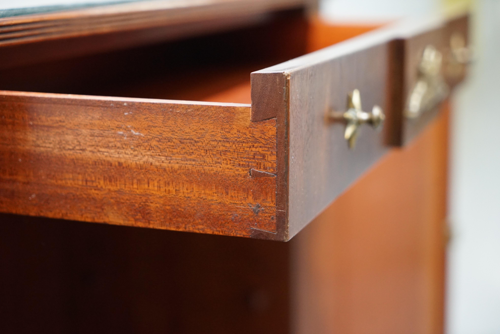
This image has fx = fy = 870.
From the viewpoint of this photo, the ornate brass hardware at (x=427, y=84) is eighty-one centimetres away.
